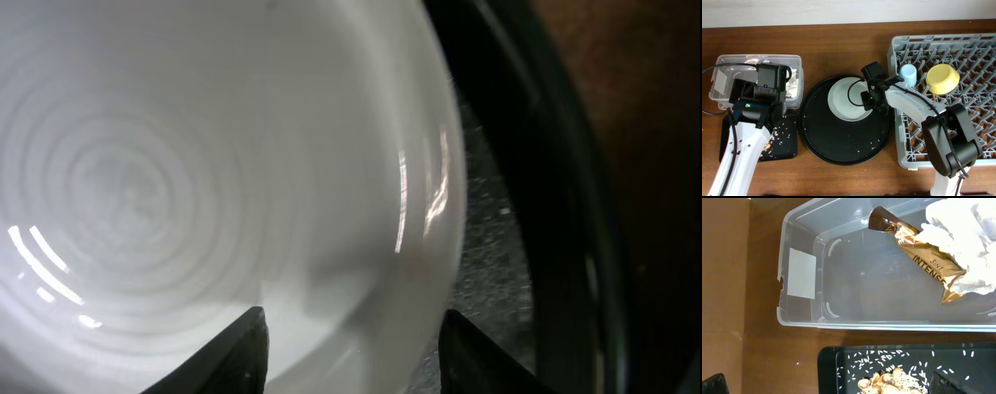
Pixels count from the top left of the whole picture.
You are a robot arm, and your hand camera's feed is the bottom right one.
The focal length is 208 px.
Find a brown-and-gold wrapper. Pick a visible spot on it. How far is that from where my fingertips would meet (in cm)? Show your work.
Where the fingertips would meet: at (827, 383), depth ≈ 9.5 cm
Brown-and-gold wrapper: at (925, 255), depth ≈ 26.4 cm
Ahead = object depth - fingertip depth = 26.4 - 9.5 = 16.9 cm
Right of the fingertips ≈ 12.4 cm
Down from the fingertips ≈ -10.4 cm
Distance = √(ahead² + right² + down²) = √(16.9² + 12.4² + (-10.4)²) = 23.4 cm
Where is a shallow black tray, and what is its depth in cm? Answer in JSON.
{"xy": [836, 367], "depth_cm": 37.0}
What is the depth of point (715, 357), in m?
0.53
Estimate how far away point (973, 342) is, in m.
0.25
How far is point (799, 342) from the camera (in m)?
0.44
